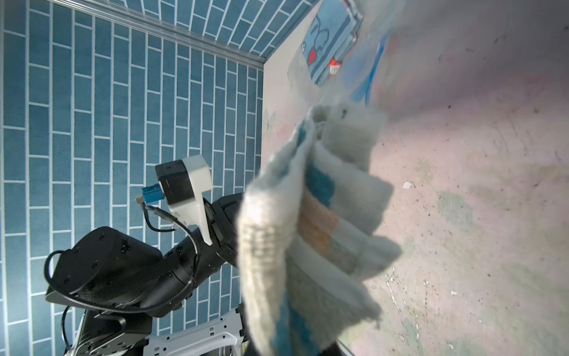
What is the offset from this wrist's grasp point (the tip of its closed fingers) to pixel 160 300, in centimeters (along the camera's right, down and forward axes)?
(-15.1, 7.8, 14.1)

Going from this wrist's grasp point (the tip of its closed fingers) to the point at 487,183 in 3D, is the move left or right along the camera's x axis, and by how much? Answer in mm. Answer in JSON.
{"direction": "right", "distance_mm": 221}

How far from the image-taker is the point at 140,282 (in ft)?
0.703

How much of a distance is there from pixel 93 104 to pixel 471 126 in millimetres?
844

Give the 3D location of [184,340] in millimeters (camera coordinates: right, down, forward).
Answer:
(-217, 307, 421)

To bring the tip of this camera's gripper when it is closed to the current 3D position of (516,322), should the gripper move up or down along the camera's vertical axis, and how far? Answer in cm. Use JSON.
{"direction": "down", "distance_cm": 7.8}

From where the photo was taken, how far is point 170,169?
7.52 inches

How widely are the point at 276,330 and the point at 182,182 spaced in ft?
0.540

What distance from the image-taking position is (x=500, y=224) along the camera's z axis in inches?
8.32

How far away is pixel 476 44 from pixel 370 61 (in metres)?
0.154

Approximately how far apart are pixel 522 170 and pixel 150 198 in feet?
1.207

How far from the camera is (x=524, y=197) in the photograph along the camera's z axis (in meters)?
0.197

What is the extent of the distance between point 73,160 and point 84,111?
5.04 inches

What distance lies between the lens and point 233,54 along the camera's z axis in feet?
2.411

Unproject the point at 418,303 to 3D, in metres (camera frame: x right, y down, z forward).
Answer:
(0.184, 0.155, 0.279)

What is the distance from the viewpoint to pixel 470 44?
237mm

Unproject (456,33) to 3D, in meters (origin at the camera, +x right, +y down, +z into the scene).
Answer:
(0.211, -0.176, 0.249)

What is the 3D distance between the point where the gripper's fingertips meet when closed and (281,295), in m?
0.027

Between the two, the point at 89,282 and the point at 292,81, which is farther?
the point at 292,81

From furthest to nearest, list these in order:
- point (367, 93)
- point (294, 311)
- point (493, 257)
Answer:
1. point (367, 93)
2. point (493, 257)
3. point (294, 311)

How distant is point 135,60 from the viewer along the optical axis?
610 millimetres

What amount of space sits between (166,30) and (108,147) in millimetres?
386

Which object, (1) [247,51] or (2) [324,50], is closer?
(2) [324,50]

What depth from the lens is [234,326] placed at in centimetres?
45.9

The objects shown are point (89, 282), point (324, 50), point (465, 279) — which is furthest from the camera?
point (324, 50)

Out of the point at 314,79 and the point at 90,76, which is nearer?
the point at 314,79

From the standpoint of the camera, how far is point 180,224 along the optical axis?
0.711ft
